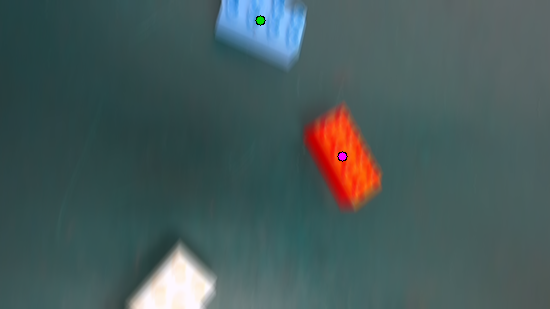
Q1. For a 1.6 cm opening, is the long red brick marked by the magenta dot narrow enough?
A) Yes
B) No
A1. B)

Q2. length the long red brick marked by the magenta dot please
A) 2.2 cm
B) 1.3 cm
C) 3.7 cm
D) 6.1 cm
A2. D)

